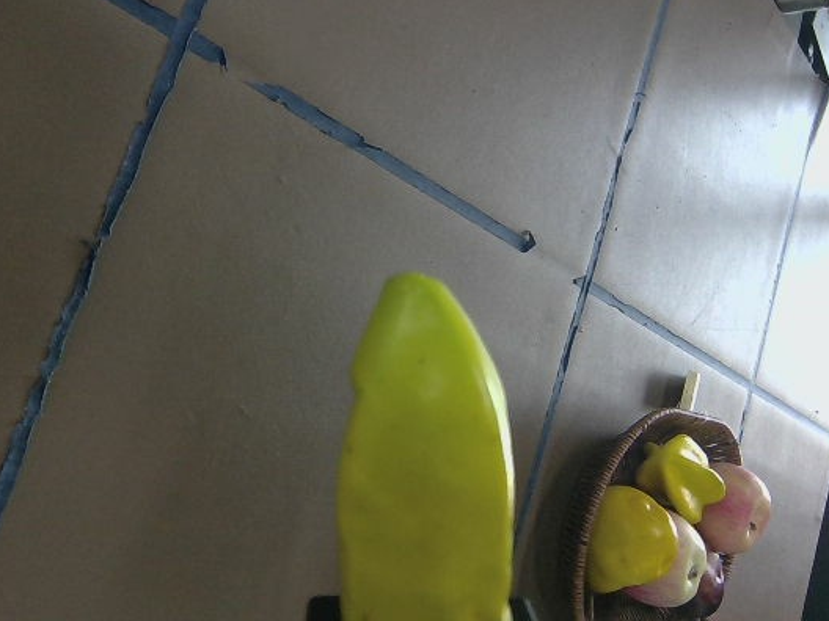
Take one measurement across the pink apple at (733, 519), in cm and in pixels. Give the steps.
True size ~ 8.1 cm
Endpoints: (726, 553), (746, 469)
Size in pixels = sqrt((746 - 726)**2 + (553 - 469)**2) = 86 px
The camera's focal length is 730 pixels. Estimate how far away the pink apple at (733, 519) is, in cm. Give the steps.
Depth = focal length * true size / size in pixels = 730 * 8.1 / 86 = 68.8 cm
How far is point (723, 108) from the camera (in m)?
0.750
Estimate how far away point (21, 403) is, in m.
0.315
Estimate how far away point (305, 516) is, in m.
0.427
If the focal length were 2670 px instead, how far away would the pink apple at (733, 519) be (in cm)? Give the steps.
Depth = focal length * true size / size in pixels = 2670 * 8.1 / 86 = 251.5 cm
